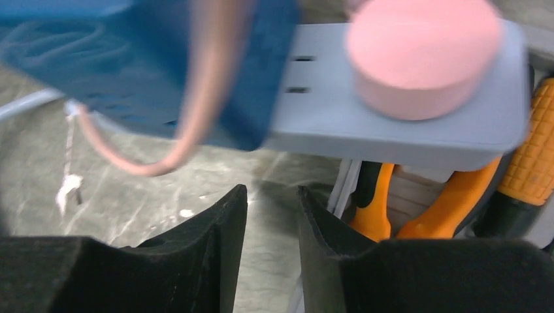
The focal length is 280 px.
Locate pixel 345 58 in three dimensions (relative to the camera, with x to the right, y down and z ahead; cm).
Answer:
(1.9, -2.9, 8.5)

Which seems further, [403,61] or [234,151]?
[234,151]

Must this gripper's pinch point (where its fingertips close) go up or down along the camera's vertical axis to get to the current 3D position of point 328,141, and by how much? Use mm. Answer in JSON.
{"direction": "up", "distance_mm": 23}

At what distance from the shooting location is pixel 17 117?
0.587 feet

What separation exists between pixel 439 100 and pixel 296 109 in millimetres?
38

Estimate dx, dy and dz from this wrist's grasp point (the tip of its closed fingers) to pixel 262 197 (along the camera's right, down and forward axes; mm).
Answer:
(-6, 6, 16)

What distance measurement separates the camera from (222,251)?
0.088 meters

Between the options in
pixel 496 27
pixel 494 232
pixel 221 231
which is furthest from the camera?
pixel 494 232

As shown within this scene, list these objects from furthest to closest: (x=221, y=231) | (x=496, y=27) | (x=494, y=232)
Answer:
(x=494, y=232)
(x=221, y=231)
(x=496, y=27)

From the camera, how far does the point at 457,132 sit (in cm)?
7.0

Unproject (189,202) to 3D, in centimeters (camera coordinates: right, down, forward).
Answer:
(-5.6, 2.9, 17.2)

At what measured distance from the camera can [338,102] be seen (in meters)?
0.082

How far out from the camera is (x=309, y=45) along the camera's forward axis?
0.297 ft

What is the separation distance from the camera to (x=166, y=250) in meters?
0.063

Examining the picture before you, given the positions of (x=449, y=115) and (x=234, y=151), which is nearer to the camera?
(x=449, y=115)

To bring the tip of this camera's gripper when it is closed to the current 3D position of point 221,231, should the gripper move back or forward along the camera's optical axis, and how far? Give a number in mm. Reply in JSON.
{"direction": "back", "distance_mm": 64}

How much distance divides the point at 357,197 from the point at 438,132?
0.250ft

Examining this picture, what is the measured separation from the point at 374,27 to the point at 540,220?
13.3 cm

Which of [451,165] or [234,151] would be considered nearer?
[451,165]

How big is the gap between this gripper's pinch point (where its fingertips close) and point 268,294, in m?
0.074

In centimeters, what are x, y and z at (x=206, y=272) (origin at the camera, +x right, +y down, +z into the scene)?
(-1.9, 2.9, 7.0)

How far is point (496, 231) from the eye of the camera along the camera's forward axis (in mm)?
131

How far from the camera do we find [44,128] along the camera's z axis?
0.178 m

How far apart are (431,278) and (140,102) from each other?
74 millimetres

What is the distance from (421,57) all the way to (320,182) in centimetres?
10.2

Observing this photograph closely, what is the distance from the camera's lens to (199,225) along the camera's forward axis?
0.089 m
